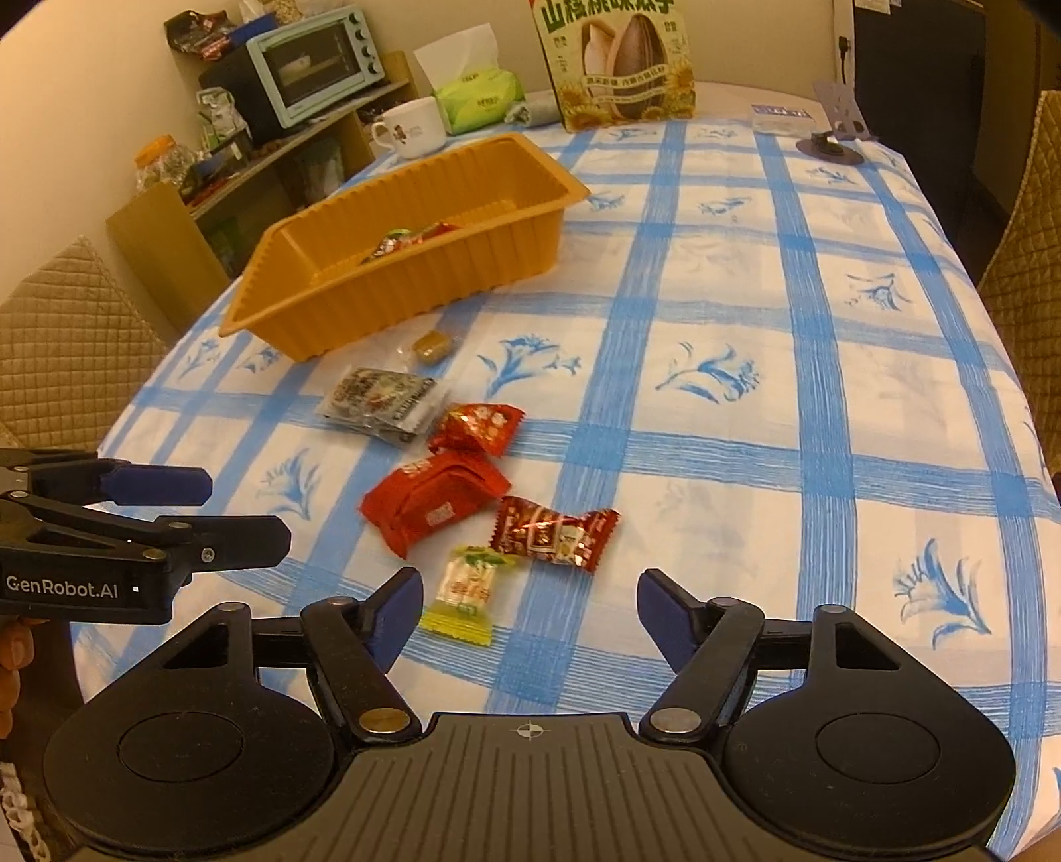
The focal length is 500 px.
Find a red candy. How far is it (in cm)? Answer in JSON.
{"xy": [469, 426], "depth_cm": 24.6}
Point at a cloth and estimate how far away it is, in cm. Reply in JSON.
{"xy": [756, 354], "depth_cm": 26.1}
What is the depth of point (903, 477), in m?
0.195
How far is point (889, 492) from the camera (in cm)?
19.2
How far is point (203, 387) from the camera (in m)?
0.380
